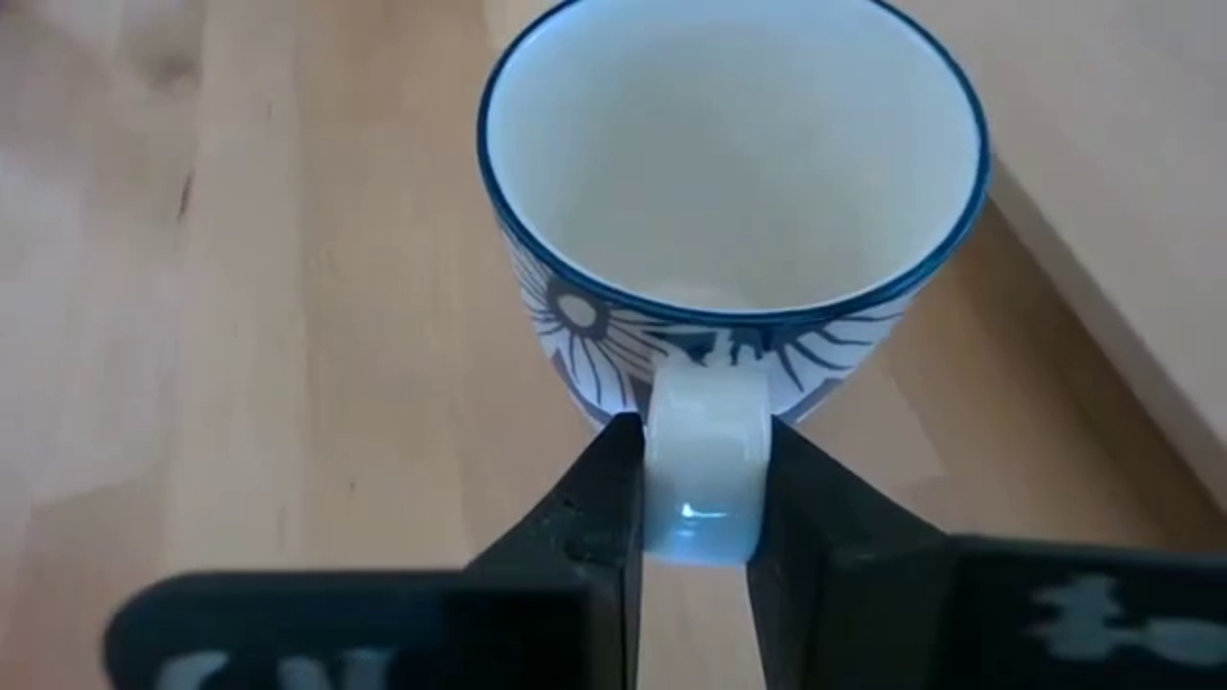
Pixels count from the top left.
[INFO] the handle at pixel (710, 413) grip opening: 1.6 cm
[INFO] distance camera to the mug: 13.8 cm
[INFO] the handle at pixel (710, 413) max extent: 2.9 cm
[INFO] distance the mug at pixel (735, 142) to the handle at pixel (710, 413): 7.4 cm
